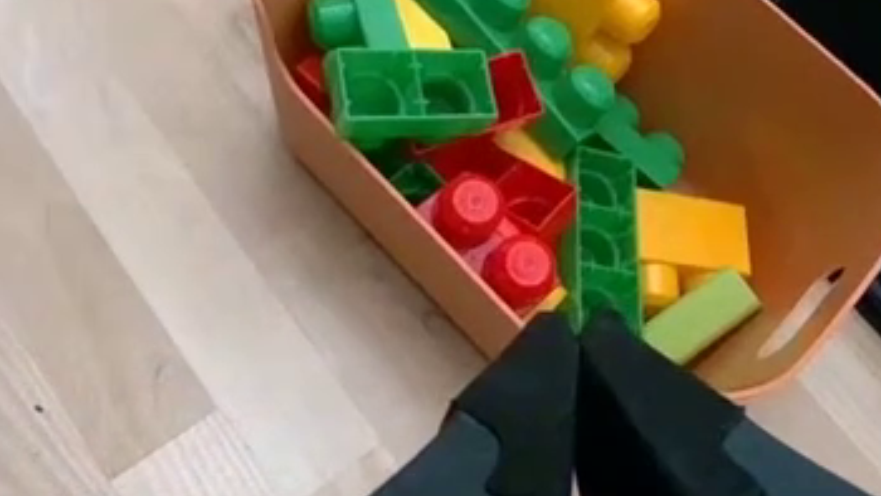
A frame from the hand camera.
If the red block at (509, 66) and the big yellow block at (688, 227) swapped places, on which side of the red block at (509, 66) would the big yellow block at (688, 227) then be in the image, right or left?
left
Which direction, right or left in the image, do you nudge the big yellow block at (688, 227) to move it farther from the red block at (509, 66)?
right
